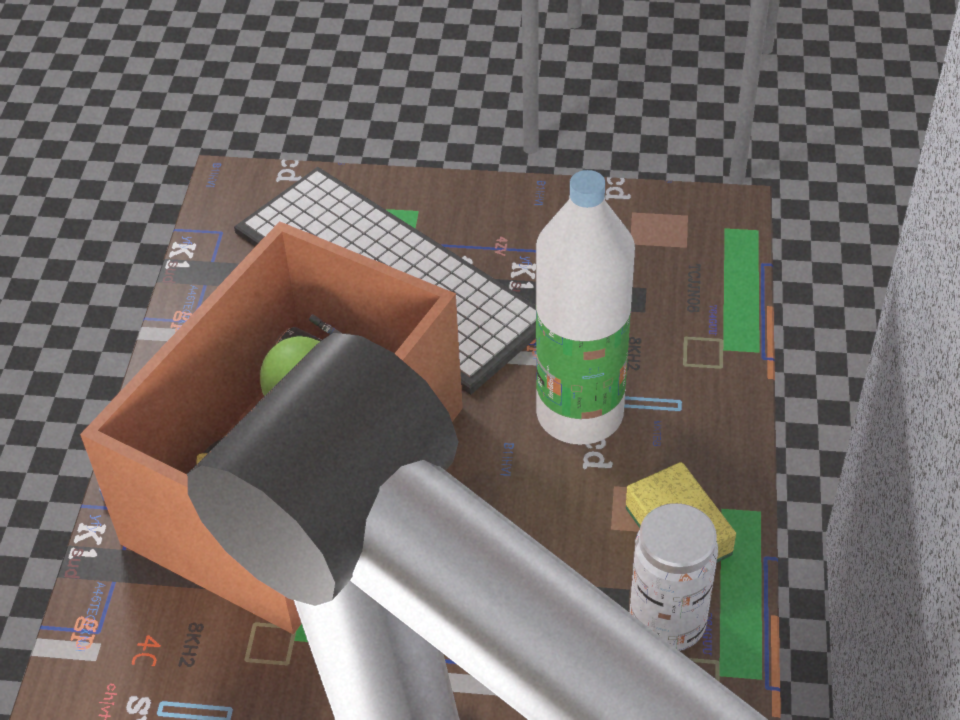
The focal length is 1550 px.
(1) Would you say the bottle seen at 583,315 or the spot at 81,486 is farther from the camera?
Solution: the spot at 81,486
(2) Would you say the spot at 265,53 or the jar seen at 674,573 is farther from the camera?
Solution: the spot at 265,53
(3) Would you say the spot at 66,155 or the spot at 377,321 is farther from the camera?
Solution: the spot at 66,155
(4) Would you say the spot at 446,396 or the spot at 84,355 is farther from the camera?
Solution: the spot at 84,355
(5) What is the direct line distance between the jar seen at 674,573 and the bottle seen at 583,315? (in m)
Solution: 0.25 metres
